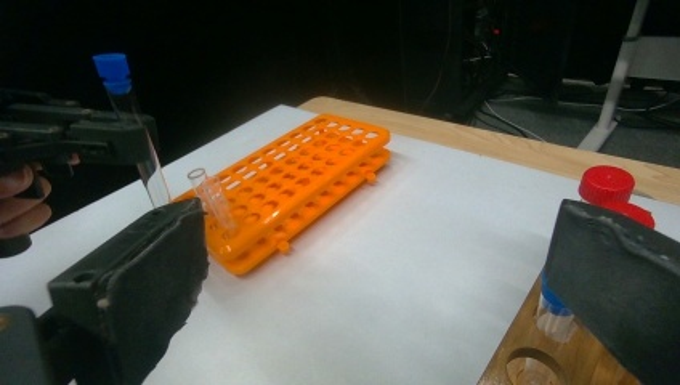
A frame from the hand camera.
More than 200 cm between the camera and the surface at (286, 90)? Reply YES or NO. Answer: NO.
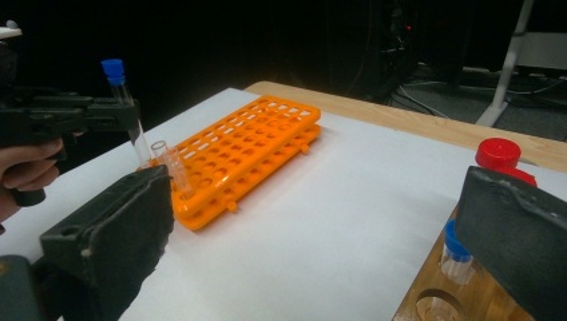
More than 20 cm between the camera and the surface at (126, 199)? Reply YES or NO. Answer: NO.
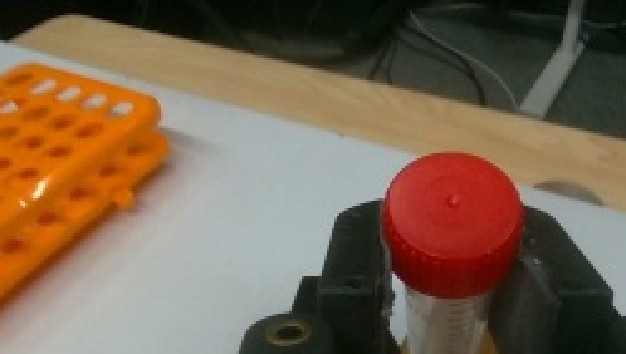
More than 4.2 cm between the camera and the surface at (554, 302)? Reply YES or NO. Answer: YES.
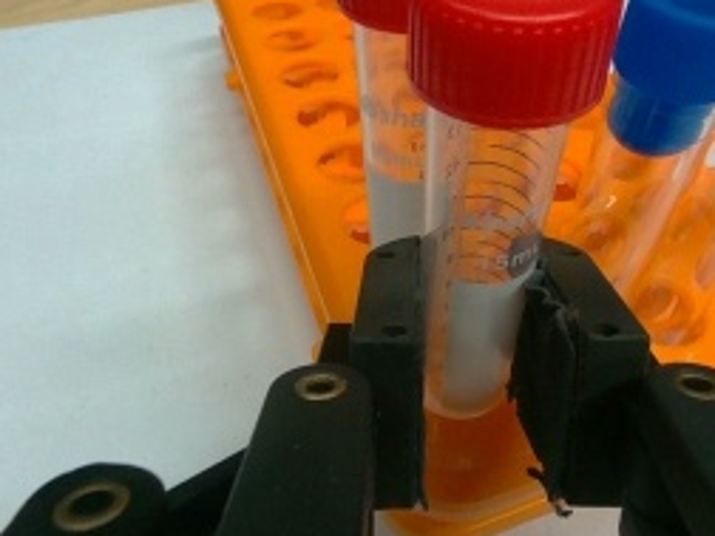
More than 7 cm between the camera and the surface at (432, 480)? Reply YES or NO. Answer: YES.
